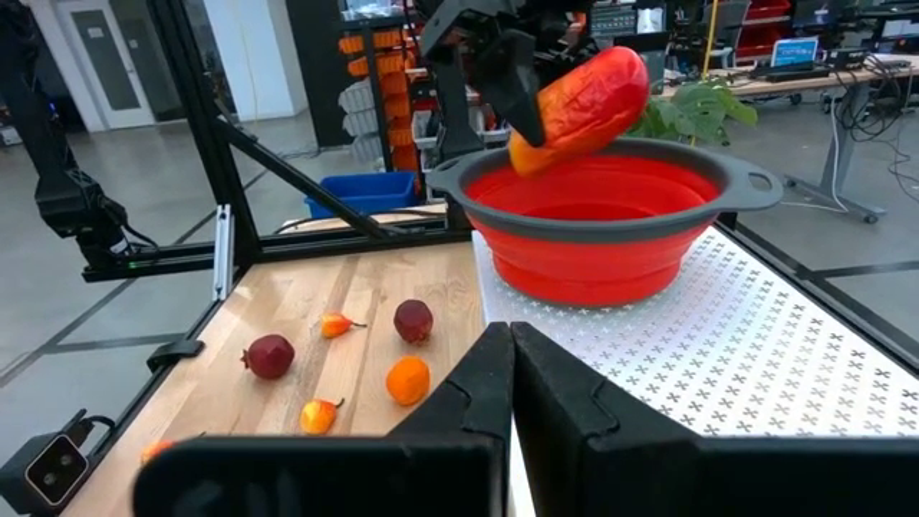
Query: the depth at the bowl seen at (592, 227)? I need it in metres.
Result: I'd say 0.257 m.
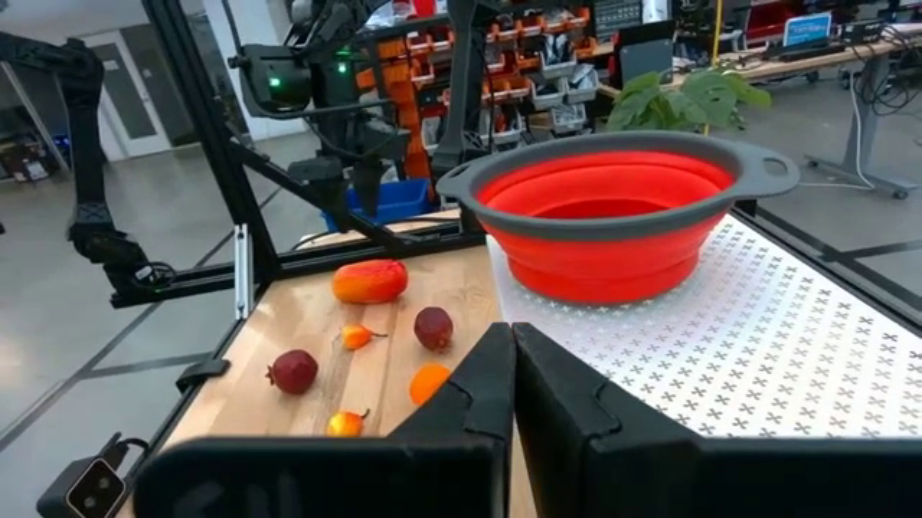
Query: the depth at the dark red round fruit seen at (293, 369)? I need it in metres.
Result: I'd say 0.501 m.
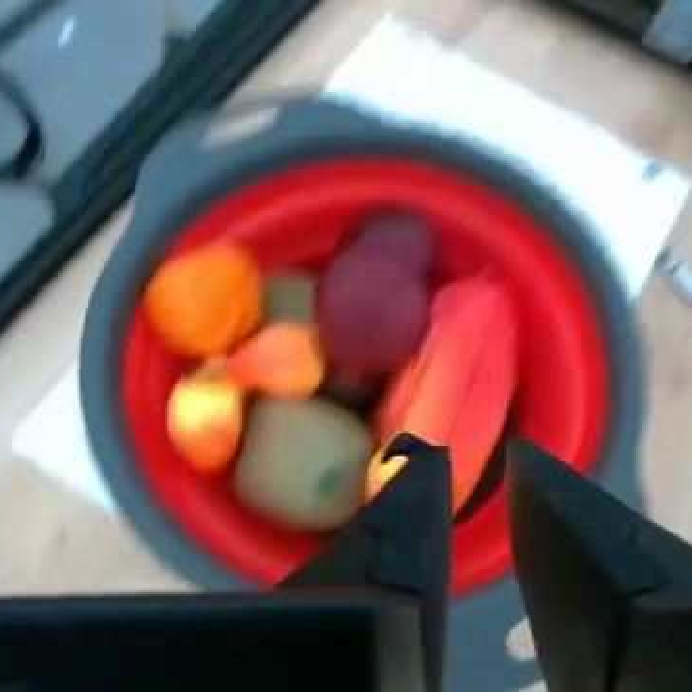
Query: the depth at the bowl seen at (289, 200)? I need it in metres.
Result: I'd say 0.267 m.
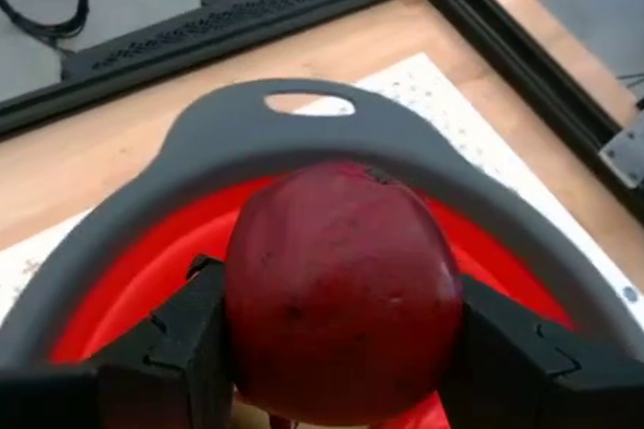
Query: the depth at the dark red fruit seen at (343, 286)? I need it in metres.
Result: I'd say 0.078 m.
